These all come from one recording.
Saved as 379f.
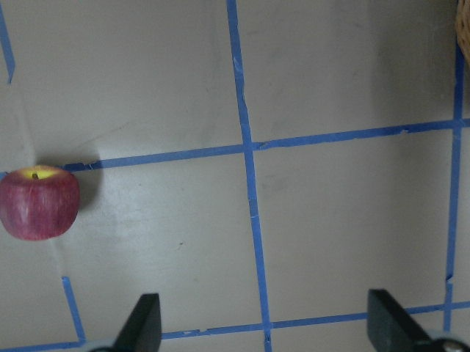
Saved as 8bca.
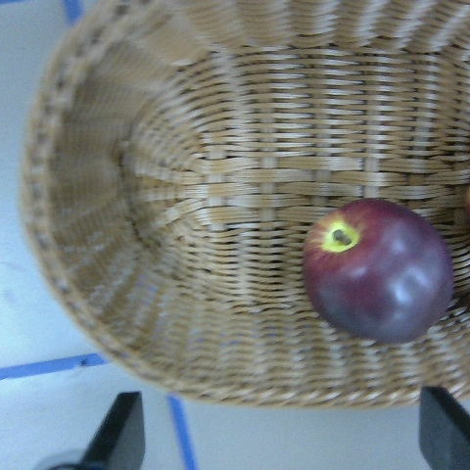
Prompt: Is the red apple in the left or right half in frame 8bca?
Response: Right

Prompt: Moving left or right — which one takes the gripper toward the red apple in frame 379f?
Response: Left

